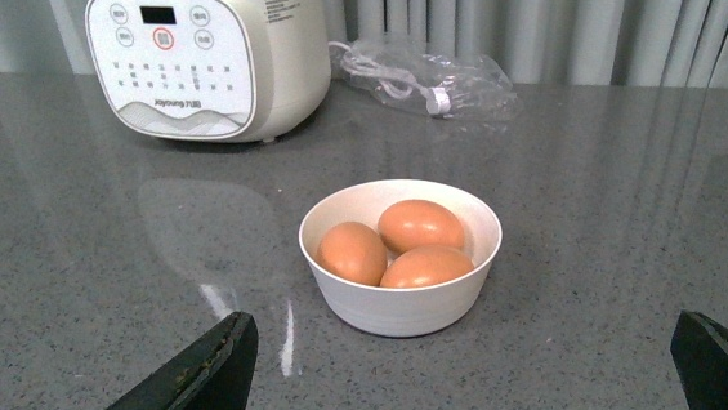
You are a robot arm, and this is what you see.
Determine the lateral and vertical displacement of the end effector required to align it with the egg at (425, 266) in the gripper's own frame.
left 0.2 cm / down 9.3 cm
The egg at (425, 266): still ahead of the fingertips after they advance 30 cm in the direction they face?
nope
